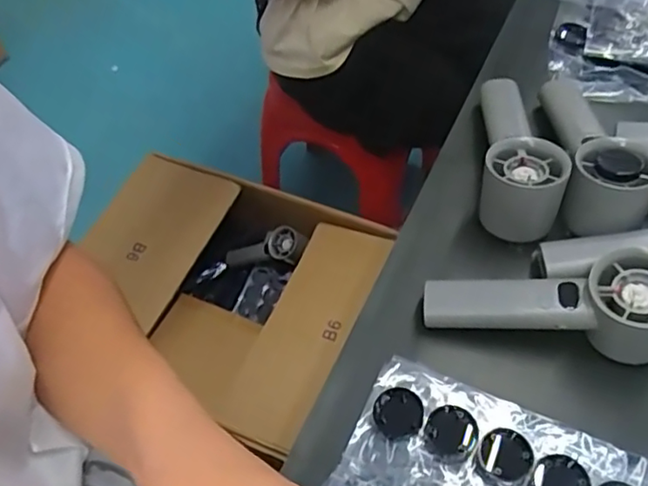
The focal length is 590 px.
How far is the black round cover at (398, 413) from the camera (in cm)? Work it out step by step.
Edges: (397, 387), (397, 439)
Real size ≈ 3.2 cm
Size in pixels = 439 − 387 = 52 px
Distance = focal length × real size / size in pixels = 590 × 3.2 / 52 = 36.3 cm
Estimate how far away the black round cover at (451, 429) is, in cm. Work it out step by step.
Edges: (452, 405), (452, 460)
Real size ≈ 3.3 cm
Size in pixels = 460 − 405 = 55 px
Distance = focal length × real size / size in pixels = 590 × 3.3 / 55 = 35.4 cm
